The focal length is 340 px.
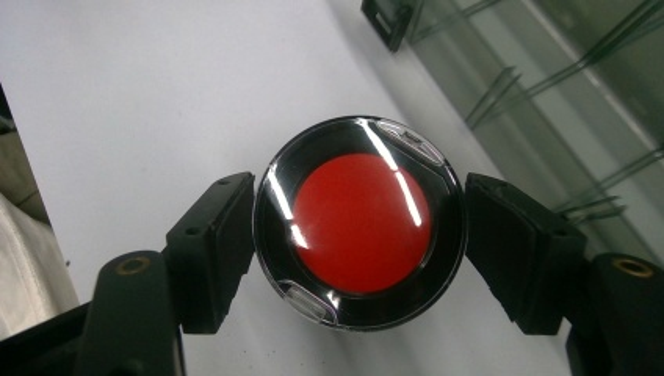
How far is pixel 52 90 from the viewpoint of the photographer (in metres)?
0.159

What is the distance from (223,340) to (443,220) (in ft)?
0.321

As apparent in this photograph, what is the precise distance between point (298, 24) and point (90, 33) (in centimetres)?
10.3

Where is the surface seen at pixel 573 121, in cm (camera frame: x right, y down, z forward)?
(10.4, -2.8, 14.5)

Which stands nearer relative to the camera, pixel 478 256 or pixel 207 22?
pixel 478 256

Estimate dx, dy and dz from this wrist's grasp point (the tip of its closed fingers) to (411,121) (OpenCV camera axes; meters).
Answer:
(0.026, -0.036, 0.037)

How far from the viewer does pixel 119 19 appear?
167 mm

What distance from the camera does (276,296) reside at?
134 mm

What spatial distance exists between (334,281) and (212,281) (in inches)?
1.15

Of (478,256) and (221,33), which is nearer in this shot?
(478,256)

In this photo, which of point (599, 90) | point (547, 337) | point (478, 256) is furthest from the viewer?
point (599, 90)

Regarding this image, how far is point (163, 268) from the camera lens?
65 millimetres

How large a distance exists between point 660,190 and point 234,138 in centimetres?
17.7

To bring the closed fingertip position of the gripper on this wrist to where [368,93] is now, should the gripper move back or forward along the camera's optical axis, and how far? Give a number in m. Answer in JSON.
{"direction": "forward", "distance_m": 0.041}

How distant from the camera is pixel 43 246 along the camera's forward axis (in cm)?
21.5

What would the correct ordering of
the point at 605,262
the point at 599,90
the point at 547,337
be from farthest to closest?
the point at 599,90 → the point at 547,337 → the point at 605,262

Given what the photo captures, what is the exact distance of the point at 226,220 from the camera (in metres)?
0.077

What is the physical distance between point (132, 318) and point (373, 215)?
0.177 feet

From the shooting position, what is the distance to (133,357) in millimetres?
46

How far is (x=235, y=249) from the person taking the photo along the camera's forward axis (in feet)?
0.272

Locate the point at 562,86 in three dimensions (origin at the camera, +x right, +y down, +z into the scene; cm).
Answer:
(10.2, -4.4, 14.9)

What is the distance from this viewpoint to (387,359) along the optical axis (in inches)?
5.01

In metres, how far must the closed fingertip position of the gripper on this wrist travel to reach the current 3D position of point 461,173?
0.056

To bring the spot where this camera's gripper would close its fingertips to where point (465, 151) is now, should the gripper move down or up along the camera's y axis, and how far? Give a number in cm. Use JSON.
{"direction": "up", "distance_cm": 2.2}

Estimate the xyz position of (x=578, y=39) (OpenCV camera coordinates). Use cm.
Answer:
(10.8, -6.5, 14.7)

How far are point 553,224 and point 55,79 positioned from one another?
8.17 inches
